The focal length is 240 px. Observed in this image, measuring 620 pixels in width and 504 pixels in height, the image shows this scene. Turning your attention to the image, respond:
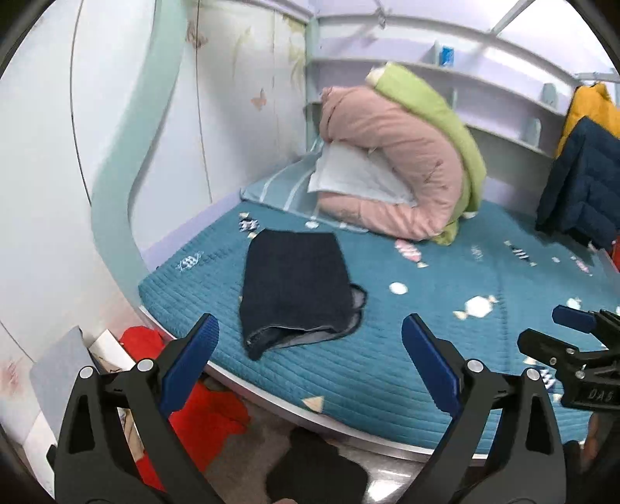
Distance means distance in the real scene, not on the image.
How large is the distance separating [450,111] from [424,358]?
94.3 cm

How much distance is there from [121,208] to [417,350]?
2.052 ft

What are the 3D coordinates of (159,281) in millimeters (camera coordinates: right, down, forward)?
(-400, 86, 536)

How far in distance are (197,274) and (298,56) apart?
109.3 cm

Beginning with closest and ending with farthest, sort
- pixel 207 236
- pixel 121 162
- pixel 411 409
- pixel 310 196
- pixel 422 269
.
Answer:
pixel 411 409 → pixel 121 162 → pixel 422 269 → pixel 207 236 → pixel 310 196

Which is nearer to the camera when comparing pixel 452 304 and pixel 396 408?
pixel 396 408

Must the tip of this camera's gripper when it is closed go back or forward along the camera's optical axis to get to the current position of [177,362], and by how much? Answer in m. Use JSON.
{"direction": "back", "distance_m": 0.055}

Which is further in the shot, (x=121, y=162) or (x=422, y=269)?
(x=422, y=269)

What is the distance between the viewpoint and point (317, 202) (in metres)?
0.819

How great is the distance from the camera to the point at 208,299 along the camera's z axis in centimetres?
52.0

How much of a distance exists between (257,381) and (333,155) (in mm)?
692

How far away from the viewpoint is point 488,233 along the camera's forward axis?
78.3cm

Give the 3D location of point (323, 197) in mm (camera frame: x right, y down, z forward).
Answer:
(43, -164, 754)

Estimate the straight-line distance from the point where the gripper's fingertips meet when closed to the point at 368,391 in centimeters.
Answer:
33.5

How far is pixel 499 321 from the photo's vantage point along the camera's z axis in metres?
0.452

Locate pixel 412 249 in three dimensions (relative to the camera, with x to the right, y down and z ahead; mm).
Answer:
(317, 1, 696)

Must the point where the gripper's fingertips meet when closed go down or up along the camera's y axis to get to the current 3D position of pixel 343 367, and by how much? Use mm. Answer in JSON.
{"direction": "down", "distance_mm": 186}

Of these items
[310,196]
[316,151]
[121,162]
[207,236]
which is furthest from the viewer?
[316,151]

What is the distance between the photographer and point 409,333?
10.6cm

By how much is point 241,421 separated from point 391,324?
485mm

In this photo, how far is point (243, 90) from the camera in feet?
2.307

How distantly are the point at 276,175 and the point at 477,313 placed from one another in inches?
32.70

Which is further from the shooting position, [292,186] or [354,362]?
[292,186]

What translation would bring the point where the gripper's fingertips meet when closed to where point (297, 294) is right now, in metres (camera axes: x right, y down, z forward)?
(-0.028, 0.064, 0.380)

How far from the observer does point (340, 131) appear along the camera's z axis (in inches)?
28.33

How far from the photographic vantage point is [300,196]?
0.838m

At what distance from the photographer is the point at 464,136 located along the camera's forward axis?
2.119ft
